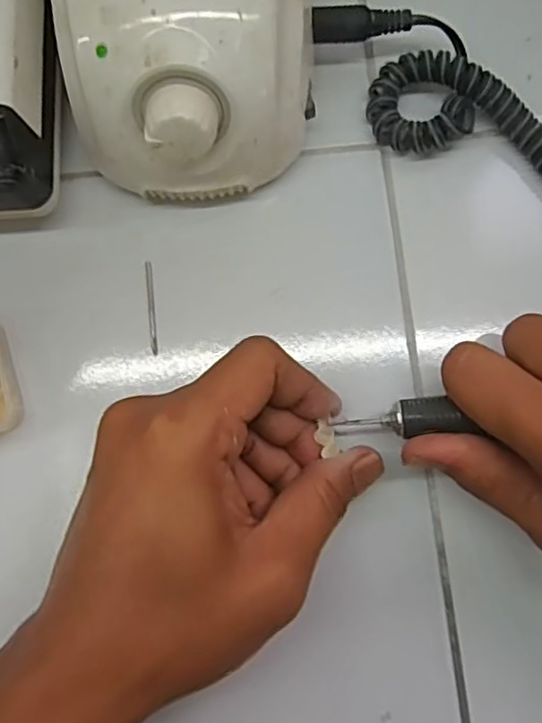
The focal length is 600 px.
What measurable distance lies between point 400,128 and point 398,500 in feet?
0.549

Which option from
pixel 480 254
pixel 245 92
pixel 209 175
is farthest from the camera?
pixel 480 254

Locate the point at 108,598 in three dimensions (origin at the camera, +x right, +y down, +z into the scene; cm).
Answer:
(-5.1, 7.4, 19.8)

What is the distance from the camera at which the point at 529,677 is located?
0.843 feet

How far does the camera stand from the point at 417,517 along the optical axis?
0.871 feet

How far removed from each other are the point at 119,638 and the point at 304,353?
0.135 meters

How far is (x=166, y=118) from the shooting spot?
0.216 m

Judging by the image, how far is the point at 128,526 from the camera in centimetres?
19.9

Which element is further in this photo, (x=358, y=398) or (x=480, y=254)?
(x=480, y=254)

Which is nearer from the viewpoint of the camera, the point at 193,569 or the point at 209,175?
the point at 193,569

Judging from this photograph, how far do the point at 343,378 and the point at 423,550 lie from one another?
80 mm

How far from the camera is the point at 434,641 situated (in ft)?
0.855

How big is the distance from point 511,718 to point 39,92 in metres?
0.322

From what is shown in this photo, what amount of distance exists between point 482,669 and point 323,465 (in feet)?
0.362

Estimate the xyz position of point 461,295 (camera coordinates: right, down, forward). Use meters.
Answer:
(0.100, -0.036, 0.312)

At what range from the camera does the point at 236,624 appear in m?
0.204

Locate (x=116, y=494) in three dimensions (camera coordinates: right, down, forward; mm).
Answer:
(-51, 43, 204)

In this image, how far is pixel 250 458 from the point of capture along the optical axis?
0.826ft

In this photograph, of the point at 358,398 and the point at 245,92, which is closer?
the point at 245,92

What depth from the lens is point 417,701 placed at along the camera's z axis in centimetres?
25.8

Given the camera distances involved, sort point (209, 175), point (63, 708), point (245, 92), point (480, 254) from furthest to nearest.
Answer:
point (480, 254)
point (209, 175)
point (245, 92)
point (63, 708)

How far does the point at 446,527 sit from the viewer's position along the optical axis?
26.5 centimetres

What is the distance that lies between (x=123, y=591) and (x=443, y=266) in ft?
0.714
